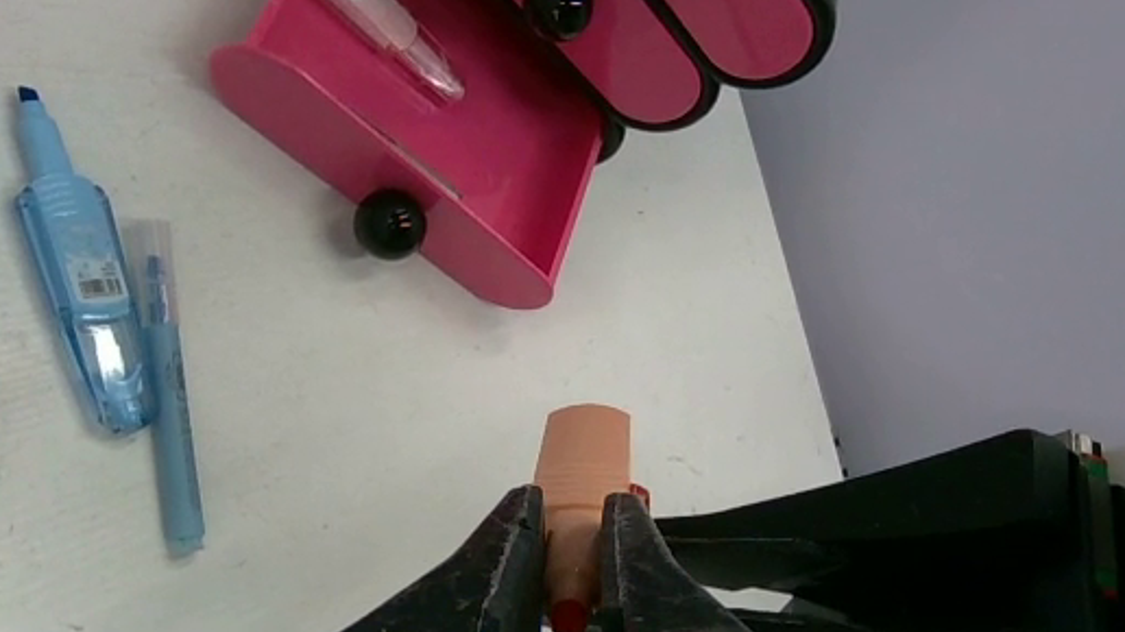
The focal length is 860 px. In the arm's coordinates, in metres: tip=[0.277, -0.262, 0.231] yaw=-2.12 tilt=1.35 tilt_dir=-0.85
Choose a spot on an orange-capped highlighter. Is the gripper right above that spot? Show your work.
Orange-capped highlighter: pixel (585, 456)
Where the gripper would land: (79, 591)
Error right in the picture ~ 0.019 m
Error up in the picture ~ 0.016 m
Picture right, in the arm's axes = (cos(yaw), sin(yaw)) = (cos(-2.12), sin(-2.12)) = (-0.522, -0.853)
Picture up, in the arm's axes = (-sin(yaw), cos(yaw)) = (0.853, -0.522)
Move = error right * picture right + error up * picture up = 0.019 * (-0.522, -0.853) + 0.016 * (0.853, -0.522) = (0.004, -0.025) m
Target = tip + move = (0.277, -0.262) + (0.004, -0.025) = (0.281, -0.287) m
Length of the move = sqrt(0.004**2 + (-0.025)**2) = 0.025 m
Lined up (within 0.02 m)? 0.025 >= 0.02, so no
